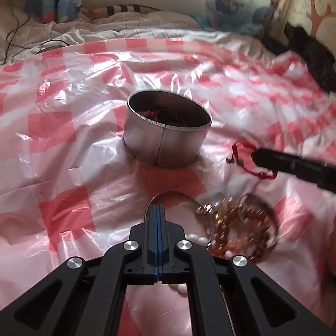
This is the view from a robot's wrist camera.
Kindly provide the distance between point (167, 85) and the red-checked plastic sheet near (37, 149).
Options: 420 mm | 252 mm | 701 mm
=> 252 mm
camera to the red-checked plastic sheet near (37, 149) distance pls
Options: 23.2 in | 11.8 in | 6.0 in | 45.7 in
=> 6.0 in
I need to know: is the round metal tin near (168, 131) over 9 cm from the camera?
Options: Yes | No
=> Yes
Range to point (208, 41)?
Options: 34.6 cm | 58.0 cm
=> 58.0 cm
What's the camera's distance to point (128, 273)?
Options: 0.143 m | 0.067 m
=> 0.067 m
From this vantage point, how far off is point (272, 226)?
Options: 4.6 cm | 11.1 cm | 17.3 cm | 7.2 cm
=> 17.3 cm
